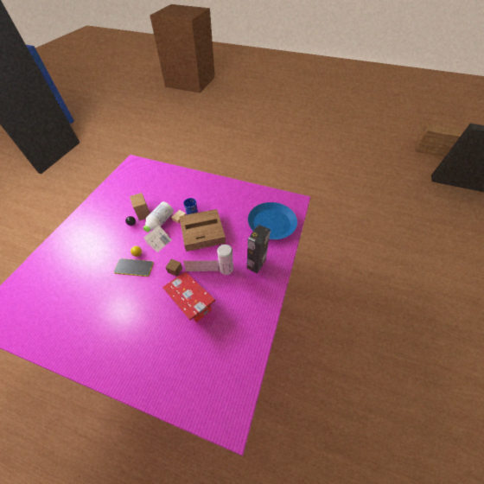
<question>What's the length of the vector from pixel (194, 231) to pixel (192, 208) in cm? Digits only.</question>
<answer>12</answer>
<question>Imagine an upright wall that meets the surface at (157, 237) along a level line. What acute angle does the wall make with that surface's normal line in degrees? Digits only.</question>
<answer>37</answer>
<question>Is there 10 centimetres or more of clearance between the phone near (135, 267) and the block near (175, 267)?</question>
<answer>No.</answer>
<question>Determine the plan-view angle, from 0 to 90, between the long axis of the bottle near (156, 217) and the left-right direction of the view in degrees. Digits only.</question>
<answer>61</answer>
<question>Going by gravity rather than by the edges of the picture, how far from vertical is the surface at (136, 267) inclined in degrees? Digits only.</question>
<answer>90</answer>
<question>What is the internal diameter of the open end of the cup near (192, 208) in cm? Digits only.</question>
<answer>6</answer>
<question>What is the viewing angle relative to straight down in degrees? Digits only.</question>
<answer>36</answer>
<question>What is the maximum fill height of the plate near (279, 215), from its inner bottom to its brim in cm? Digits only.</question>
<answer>2</answer>
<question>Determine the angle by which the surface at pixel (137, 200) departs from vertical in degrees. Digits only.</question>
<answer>89</answer>
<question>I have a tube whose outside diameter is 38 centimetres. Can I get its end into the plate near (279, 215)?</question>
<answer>No.</answer>
